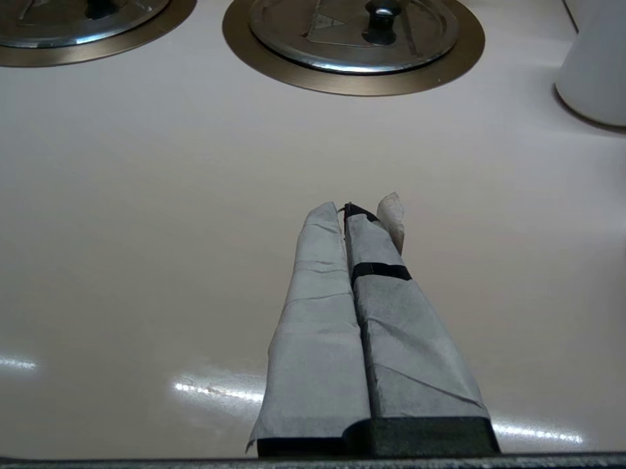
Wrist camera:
1. Estimate the camera's range to point (158, 33).
[A] 489 mm [B] 918 mm
[A] 489 mm
2. need distance point (595, 272) to point (500, 95)
[A] 102 mm [B] 438 mm [C] 49 mm [D] 211 mm
[D] 211 mm
3. What's the range from the camera to point (589, 236)?
[A] 328 mm [B] 70 mm [C] 151 mm [D] 710 mm
[A] 328 mm
4. From point (574, 178), how far is point (434, 215)?
[A] 293 mm [B] 135 mm [C] 62 mm
[B] 135 mm
